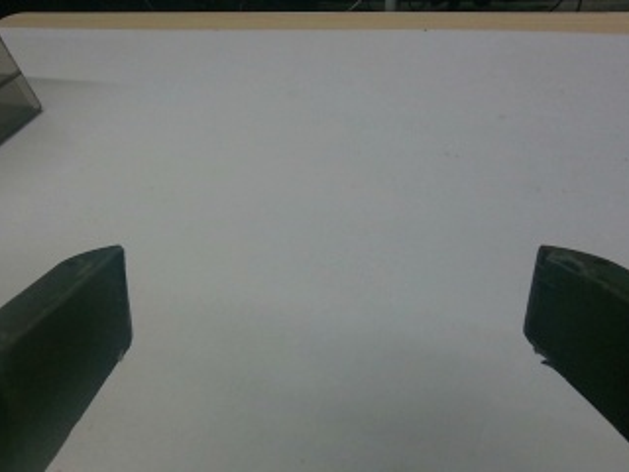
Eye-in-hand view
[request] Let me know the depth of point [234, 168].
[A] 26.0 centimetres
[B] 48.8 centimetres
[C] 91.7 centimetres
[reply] A
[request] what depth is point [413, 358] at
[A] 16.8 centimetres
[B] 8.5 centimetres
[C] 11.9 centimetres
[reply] A
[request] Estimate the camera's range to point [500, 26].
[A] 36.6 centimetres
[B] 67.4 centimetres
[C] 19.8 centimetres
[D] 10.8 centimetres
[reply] A
